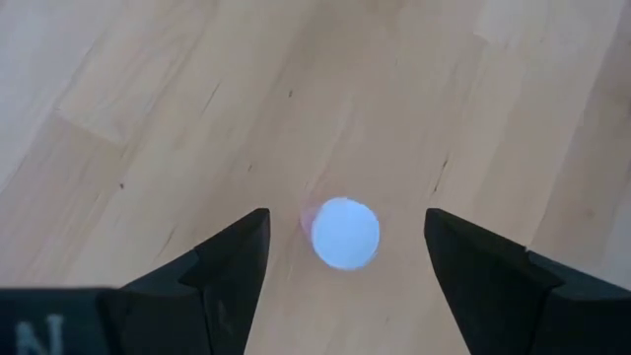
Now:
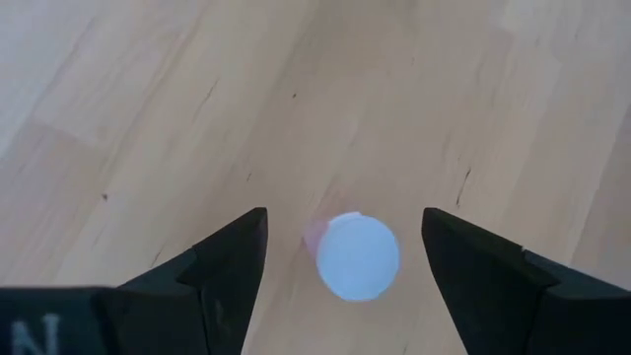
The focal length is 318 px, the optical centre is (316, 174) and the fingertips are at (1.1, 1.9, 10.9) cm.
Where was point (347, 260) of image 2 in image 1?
[336, 237]
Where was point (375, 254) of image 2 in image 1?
[359, 232]
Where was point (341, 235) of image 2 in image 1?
[332, 218]
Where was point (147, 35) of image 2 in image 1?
[158, 38]
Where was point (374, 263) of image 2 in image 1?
[358, 239]
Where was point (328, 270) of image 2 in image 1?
[321, 246]
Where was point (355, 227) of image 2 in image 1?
[343, 211]
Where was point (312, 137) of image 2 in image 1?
[305, 132]
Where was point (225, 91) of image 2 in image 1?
[228, 90]
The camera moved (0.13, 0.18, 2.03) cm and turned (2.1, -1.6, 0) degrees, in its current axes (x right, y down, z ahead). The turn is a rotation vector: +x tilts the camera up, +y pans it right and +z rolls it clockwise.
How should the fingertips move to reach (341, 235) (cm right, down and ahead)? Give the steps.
Match in image 1: (332, 218)
Lens distortion: small
Without the rotation = (332, 218) rotated by (-2.1, 1.6, 0) degrees = (341, 230)
Shift in y = 230 - 235 = -5 px, too small to triangulate
Depth ≈ 10.0 cm
Right of the camera = (x - centre x) × depth / focal length = (341 - 316) × 10.0 / 318 = 0.8 cm
Down from the camera = (y - centre y) × depth / focal length = (235 - 174) × 10.0 / 318 = 1.9 cm
From the fingertips = (right, down, depth) - fingertips = (0.8, 1.9, 10.0) - (1.1, 1.9, 10.9) = (-0.3, 0.0, -0.9) cm
Is that point where the fingertips would close? yes
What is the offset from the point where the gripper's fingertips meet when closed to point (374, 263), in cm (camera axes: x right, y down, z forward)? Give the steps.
Match in image 1: (358, 239)
Lens distortion: small
Without the rotation = (358, 239) rotated by (-2.1, 1.6, 0) degrees = (367, 252)
Shift in y = 252 - 263 = -11 px
Pixels from centre = 252 - 174 = 78 px
Depth = (focal length × move down - pixels from centre × move ahead) / shift = (318 × 0.18 - 78 × 2.03) / (-11) = (57.24 - 158.34) / (-11) = -101.1 / (-11) = 9.2 cm
Right of the camera = (x - centre x) × depth / focal length = (374 - 316) × 9.2 / 318 = 1.7 cm
Down from the camera = (y - centre y) × depth / focal length = (263 - 174) × 9.2 / 318 = 2.6 cm
From the fingertips = (right, down, depth) - fingertips = (1.7, 2.6, 9.2) - (1.1, 1.9, 10.9) = (0.6, 0.7, -1.7) cm
Is that point where the fingertips would close? yes
